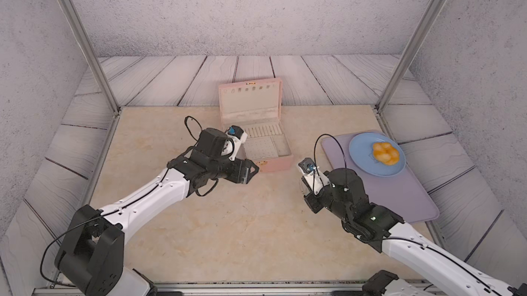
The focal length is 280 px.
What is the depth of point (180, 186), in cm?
56.6
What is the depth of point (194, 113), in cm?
122.2
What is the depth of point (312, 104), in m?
1.267
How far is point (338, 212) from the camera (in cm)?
64.9
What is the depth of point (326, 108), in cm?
123.9
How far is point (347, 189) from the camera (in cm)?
59.5
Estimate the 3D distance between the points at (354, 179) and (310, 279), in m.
0.382
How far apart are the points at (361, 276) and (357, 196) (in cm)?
35.3
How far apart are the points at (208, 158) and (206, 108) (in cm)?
62.2
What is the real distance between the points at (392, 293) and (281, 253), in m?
0.306
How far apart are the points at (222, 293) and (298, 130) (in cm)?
65.7
